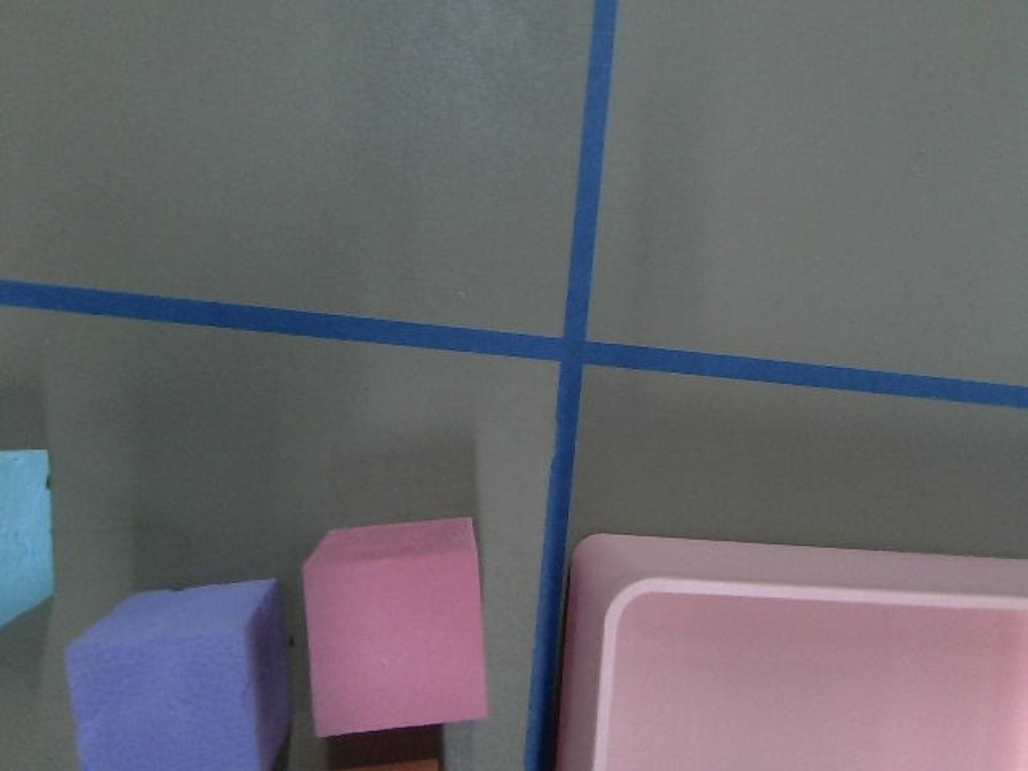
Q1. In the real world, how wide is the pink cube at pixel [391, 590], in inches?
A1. The pink cube at pixel [391, 590] is approximately 2.4 in in width.

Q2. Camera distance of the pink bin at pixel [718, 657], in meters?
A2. The pink bin at pixel [718, 657] lies at roughly 0.321 m from the camera.

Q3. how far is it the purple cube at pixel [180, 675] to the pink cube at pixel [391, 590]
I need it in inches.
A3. The estimated distance from the pink cube at pixel [391, 590] to the purple cube at pixel [180, 675] is 2.8 in.

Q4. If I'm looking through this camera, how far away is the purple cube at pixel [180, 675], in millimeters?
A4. From the viewpoint of this photo, the purple cube at pixel [180, 675] is 240 mm away.

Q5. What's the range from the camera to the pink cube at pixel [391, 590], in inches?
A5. Relative to the camera, the pink cube at pixel [391, 590] sits at a depth of 10.2 in.

